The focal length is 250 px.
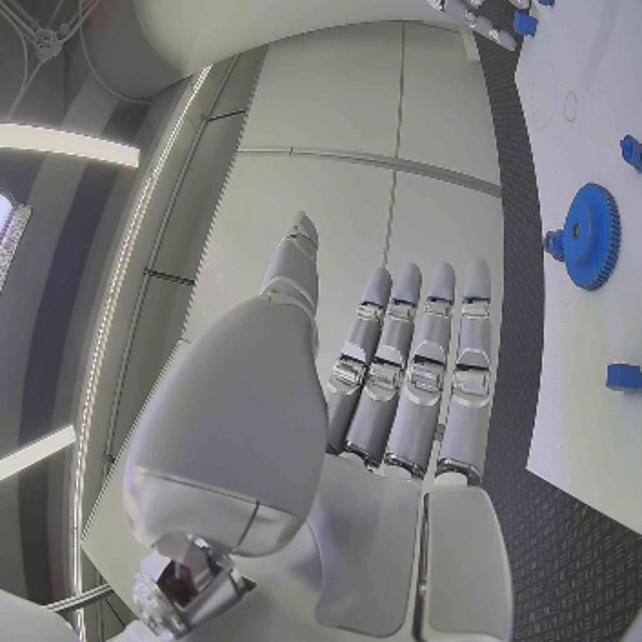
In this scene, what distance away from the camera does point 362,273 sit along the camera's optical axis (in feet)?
2.885

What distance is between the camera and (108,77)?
3.330 feet

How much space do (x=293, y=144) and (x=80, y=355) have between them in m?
1.601

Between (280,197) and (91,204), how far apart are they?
4.964 ft

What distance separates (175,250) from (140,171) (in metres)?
0.492

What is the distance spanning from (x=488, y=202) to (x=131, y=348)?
6.892ft

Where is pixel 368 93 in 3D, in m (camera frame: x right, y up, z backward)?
(0.239, 0.827, -0.948)

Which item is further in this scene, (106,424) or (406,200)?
(106,424)

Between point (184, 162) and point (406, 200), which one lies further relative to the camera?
point (184, 162)

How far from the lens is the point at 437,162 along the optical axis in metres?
0.852

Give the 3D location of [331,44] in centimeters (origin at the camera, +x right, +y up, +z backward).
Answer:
(9.8, 120.4, -103.1)

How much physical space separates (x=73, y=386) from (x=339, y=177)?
5.971 ft

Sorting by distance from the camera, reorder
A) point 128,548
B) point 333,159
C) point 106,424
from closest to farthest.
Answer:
point 128,548 < point 333,159 < point 106,424

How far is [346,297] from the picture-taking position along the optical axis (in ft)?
2.912

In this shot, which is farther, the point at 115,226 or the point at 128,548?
the point at 115,226

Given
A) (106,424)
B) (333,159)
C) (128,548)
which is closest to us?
(128,548)

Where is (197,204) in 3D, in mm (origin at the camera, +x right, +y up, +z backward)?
(-828, 634, -1470)

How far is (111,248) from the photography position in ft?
3.784

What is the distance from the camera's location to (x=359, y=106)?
95.3cm

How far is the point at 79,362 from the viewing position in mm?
1072

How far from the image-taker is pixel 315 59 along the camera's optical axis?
1.041 metres

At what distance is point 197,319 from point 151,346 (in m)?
0.692

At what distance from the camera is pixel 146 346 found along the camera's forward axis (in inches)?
55.03
